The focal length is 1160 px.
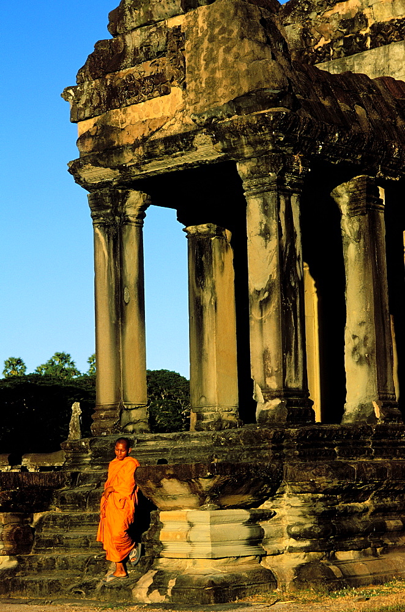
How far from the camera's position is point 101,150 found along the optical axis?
1650 cm

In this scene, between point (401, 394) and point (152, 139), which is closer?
point (152, 139)

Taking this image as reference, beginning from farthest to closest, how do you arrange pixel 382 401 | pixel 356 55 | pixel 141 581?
pixel 356 55
pixel 382 401
pixel 141 581

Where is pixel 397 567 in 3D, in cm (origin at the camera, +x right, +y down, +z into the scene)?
(241, 322, 1436)

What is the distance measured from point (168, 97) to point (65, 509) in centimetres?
570

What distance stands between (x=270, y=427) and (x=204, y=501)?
1.66 meters

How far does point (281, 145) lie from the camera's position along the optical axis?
14.9 metres

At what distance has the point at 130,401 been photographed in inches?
647

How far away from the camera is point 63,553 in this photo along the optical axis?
14531mm

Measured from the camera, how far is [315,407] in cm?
2045

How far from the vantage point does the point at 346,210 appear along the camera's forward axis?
16.5 metres

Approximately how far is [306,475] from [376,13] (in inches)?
332

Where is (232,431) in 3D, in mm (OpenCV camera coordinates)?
(375, 1581, 14703)

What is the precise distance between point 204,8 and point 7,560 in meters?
7.66

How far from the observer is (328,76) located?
16.1 meters

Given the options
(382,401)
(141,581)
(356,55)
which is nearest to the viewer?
(141,581)

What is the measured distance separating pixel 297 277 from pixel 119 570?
14.2 ft

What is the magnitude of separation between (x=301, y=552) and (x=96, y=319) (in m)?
4.83

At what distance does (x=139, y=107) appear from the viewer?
53.3 feet

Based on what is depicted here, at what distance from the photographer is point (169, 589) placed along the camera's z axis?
42.1 ft

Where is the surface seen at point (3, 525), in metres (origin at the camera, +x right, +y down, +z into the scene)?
(-2.56, 2.82, 14.95)

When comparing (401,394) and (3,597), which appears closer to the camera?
(3,597)

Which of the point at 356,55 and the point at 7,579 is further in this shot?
the point at 356,55
